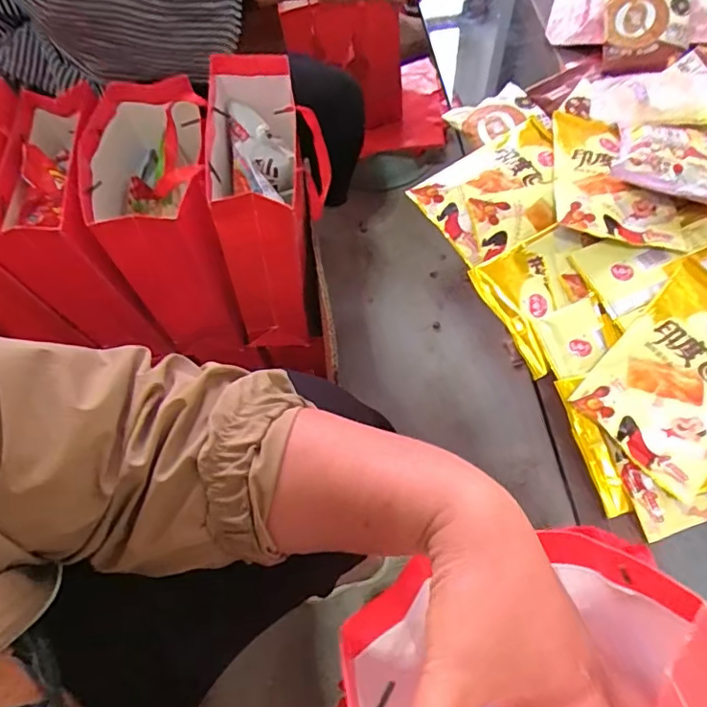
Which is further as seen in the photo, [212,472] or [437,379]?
[437,379]

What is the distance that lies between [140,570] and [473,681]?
21.2 centimetres

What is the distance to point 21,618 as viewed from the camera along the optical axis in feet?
0.888

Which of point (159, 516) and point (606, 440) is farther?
point (606, 440)

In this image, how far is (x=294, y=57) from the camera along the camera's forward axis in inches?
29.91

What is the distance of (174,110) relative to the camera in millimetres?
543

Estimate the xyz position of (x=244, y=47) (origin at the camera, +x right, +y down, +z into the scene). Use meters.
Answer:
(-0.111, -0.312, 0.564)

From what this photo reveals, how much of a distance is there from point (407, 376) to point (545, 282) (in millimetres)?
533

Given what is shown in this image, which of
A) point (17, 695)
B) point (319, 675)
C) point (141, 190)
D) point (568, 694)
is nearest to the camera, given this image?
point (568, 694)

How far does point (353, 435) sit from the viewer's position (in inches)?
11.52

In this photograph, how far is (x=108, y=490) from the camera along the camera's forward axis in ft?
0.975

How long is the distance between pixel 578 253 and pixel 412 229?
0.667m

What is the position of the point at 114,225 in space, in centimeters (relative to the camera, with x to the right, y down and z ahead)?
(-21.0, -11.2, 48.6)

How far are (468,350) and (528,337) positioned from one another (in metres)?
0.537

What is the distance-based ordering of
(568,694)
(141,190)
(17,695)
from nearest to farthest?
(568,694) → (17,695) → (141,190)

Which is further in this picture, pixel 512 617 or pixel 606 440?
pixel 606 440

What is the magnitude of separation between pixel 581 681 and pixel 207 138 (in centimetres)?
54.2

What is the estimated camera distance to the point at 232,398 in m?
0.319

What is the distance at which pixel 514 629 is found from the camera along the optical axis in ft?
0.766

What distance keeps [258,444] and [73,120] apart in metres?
0.469

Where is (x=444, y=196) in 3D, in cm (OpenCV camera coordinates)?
(8.2, -14.1, 49.9)

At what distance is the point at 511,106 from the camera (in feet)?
1.773

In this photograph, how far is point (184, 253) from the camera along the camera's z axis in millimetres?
538
